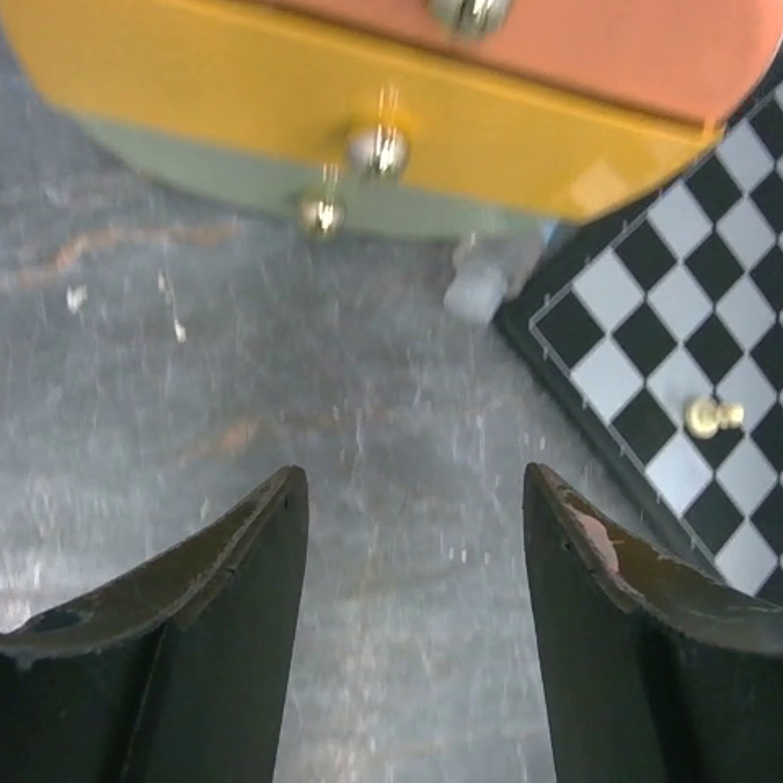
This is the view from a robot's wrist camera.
Question: lateral delta fingertips to the drawer knob at (x=379, y=147)
(in cm) Tell me briefly.
Answer: Around 1.1 centimetres to the left.

Question: Distance the end effector must still advance to draw level with the drawer knob at (x=379, y=147)? (in cm) Tell me briefly.
Answer: The drawer knob at (x=379, y=147): 12.7 centimetres.

